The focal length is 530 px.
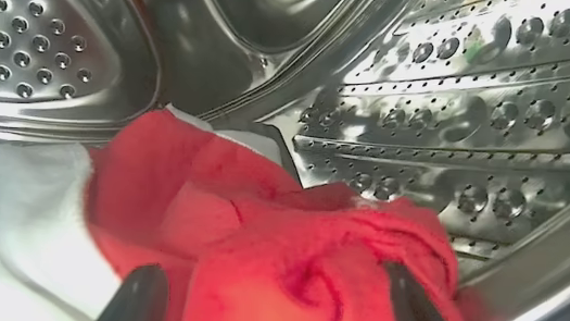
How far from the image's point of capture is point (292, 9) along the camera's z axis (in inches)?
13.93

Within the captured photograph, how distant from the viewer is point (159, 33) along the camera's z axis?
336 millimetres

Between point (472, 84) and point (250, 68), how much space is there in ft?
0.483

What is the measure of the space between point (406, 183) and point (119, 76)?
192mm

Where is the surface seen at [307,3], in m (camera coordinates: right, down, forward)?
(0.015, -0.099, 0.354)

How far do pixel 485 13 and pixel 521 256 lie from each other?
0.200 m

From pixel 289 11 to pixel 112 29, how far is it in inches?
4.36

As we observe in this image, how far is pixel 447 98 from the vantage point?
28.8 centimetres

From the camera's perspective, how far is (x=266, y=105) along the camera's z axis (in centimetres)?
36.5

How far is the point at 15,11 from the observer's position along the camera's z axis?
0.310m

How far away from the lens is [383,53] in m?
0.341

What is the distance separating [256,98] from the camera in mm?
367

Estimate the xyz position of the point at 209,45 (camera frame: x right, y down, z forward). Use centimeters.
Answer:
(-4.8, -7.3, 34.9)

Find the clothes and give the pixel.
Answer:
[247, 249]

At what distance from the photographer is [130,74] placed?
0.344 meters
